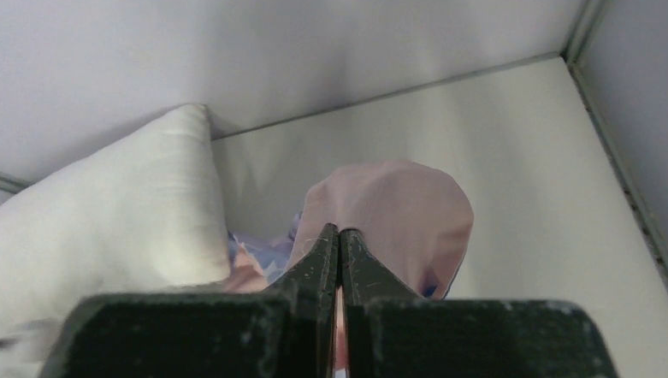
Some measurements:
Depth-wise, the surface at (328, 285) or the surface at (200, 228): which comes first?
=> the surface at (328, 285)
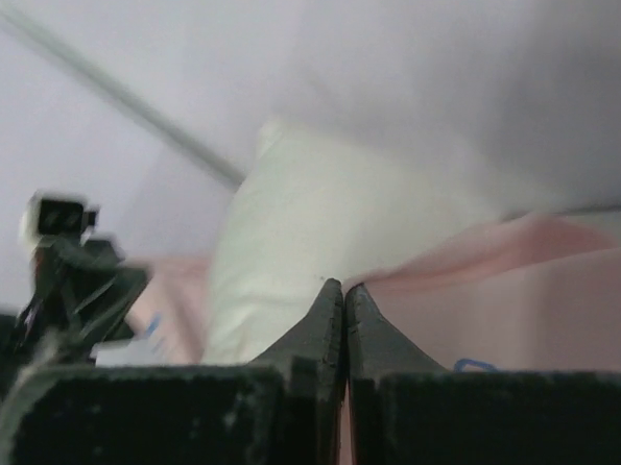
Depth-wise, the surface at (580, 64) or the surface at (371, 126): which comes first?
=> the surface at (580, 64)
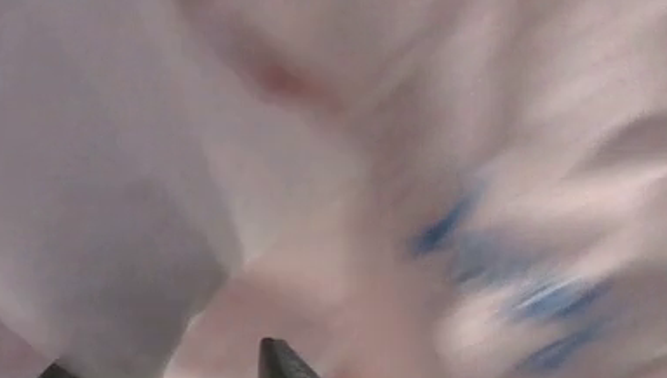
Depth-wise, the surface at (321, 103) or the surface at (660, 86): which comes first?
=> the surface at (321, 103)
